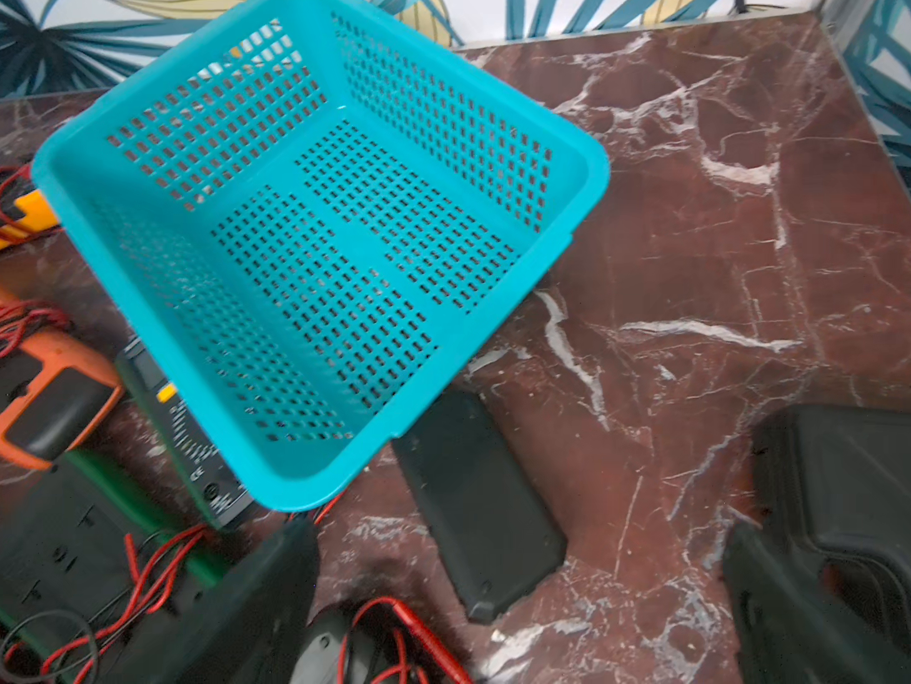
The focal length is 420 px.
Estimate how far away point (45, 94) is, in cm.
50.8
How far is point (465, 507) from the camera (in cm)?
24.4
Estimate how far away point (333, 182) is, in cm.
40.8
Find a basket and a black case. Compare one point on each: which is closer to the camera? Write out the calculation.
Basket: at (317, 201), depth ≈ 40.1 cm
Black case: at (495, 531), depth ≈ 23.8 cm
Depths: 23.8 < 40.1
Closer: black case
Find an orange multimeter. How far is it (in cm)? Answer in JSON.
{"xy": [29, 393], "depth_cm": 30.2}
